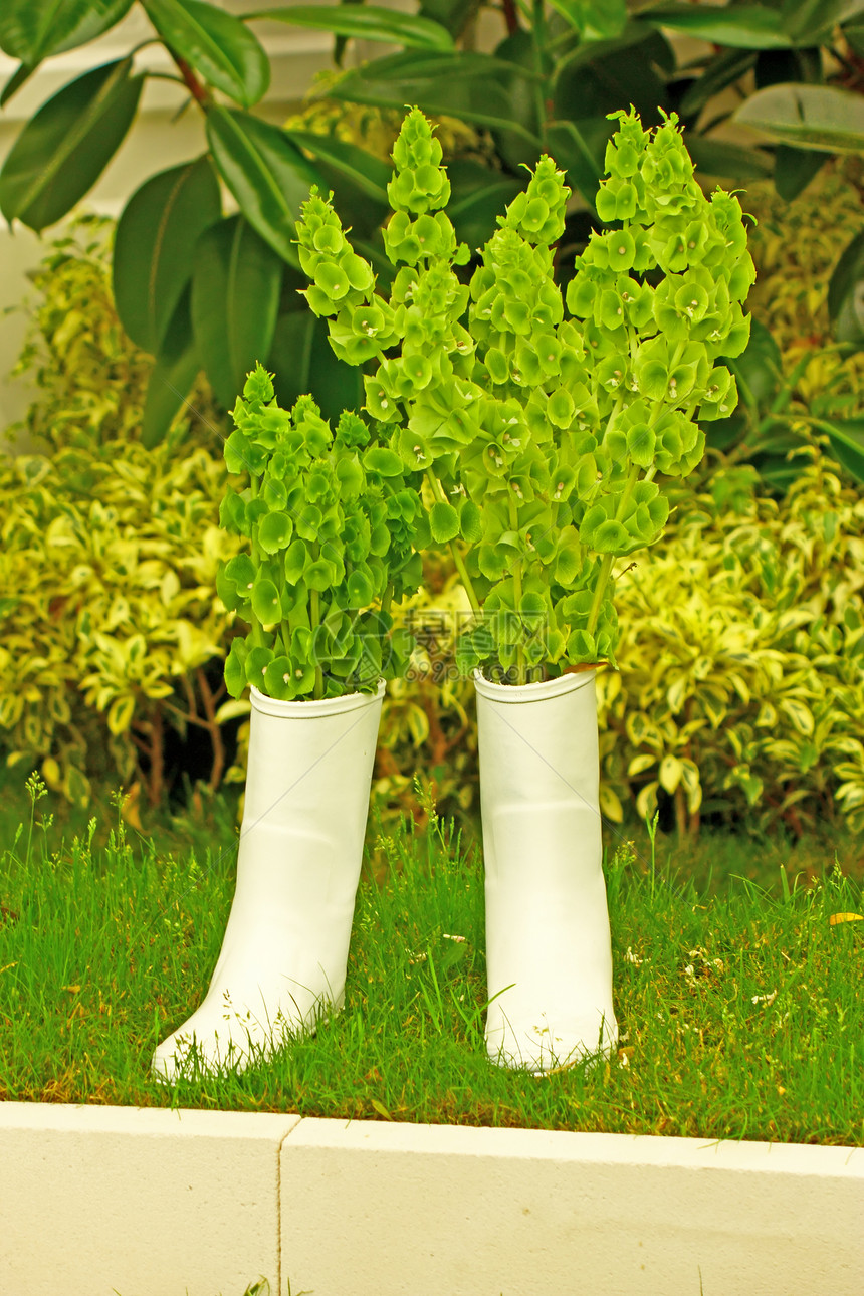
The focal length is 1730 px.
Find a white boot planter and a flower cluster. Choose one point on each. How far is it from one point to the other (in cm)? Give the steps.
White boot planter: at (543, 498), depth ≈ 157.5 cm
Flower cluster: at (314, 550), depth ≈ 155.5 cm
Offset across the image ≈ 21.1 cm
Depth offset = 157.5 - 155.5 = 2.0 cm
Distance = √(offset across the image² + depth offset²) = √(21.1² + 2.0²) = 21.2 cm
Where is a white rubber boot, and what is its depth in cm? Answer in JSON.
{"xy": [545, 872], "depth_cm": 155.3}
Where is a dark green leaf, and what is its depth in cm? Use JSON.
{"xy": [437, 87], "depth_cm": 230.9}
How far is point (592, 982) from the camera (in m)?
1.560
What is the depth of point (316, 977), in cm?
158.8
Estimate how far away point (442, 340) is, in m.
1.519
